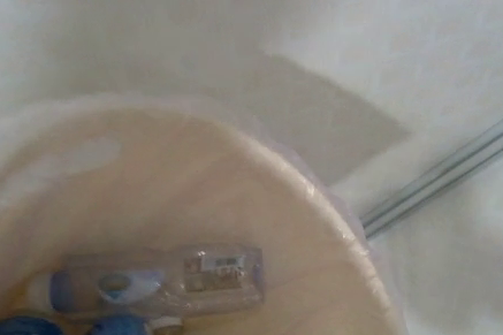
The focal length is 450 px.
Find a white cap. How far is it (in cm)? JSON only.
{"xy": [38, 289], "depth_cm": 34.9}
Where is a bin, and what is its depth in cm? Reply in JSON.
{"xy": [91, 174], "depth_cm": 27.3}
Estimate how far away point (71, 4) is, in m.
0.303
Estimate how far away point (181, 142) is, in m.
0.292
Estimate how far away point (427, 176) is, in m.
0.695
